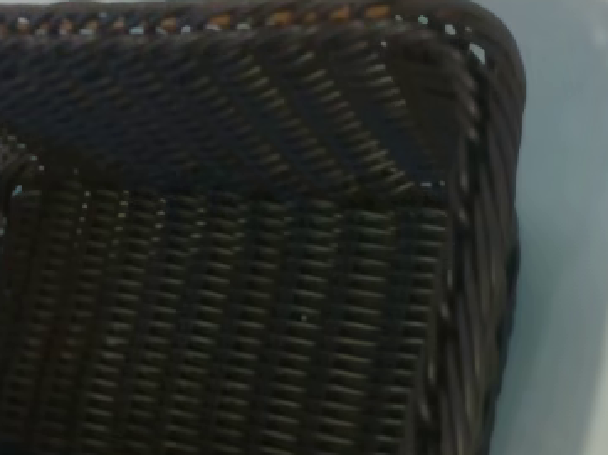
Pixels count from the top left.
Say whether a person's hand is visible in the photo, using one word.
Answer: No
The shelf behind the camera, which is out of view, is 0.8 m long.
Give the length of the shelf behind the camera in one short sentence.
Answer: The shelf is 0.8 m long.
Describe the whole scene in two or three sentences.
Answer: A dark brown woven basket with a thick braided rim fills most of the view, seen from above. The part of its inside that can be seen looks empty. A plain, pale blue-grey surface lies to the right of it.
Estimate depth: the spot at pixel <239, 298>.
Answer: approximately 365 mm
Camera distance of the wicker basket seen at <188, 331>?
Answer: approximately 371 mm
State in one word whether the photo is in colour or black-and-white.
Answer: Colour
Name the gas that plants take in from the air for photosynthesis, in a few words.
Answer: Carbon dioxide
